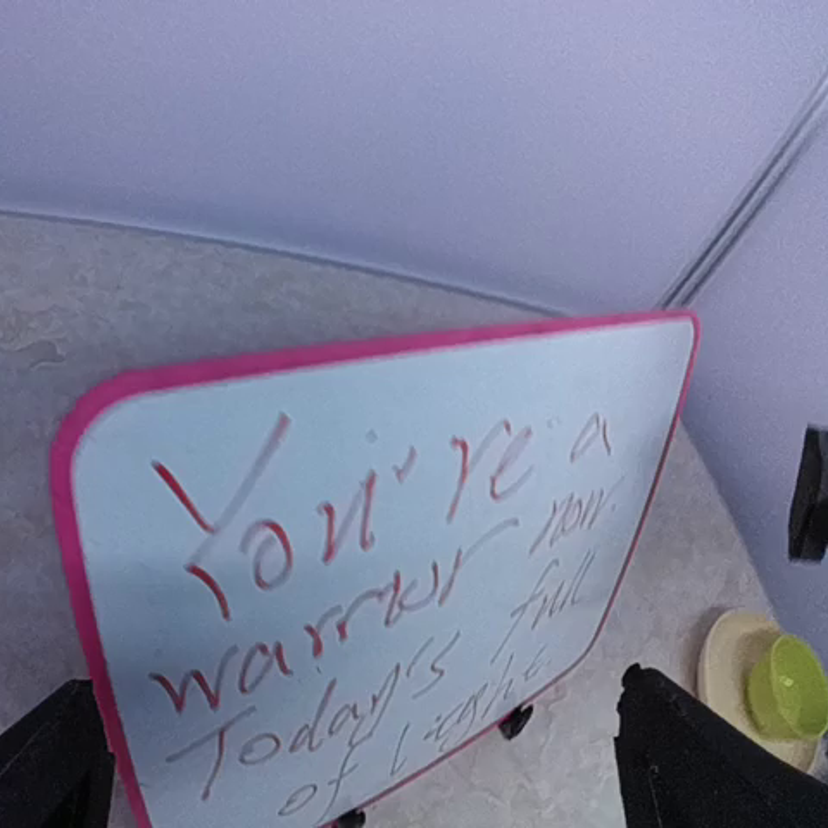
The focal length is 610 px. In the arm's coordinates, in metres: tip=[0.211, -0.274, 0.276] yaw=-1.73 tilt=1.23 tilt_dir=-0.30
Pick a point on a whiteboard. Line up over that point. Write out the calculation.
Whiteboard: at (338, 551)
Going straight down, the gripper lands at: (207, 805)
Offset right in the image ~ 0.023 m
Offset up in the image ~ 0.079 m
Image right, in the arm's axes = (cos(yaw), sin(yaw)) = (cos(-1.73), sin(-1.73)) = (-0.159, -0.987)
Image up, in the arm's axes = (-sin(yaw), cos(yaw)) = (0.987, -0.159)
Move = offset right * image right + offset up * image up = 0.023 * (-0.159, -0.987) + 0.079 * (0.987, -0.159) = (0.074, -0.035) m
Goal = tip + move = (0.211, -0.274) + (0.074, -0.035) = (0.285, -0.309) m
Length of the move = sqrt(0.074**2 + (-0.035)**2) = 0.082 m
Lined up before the move (within 0.02 m)? 0.082 >= 0.02, so no
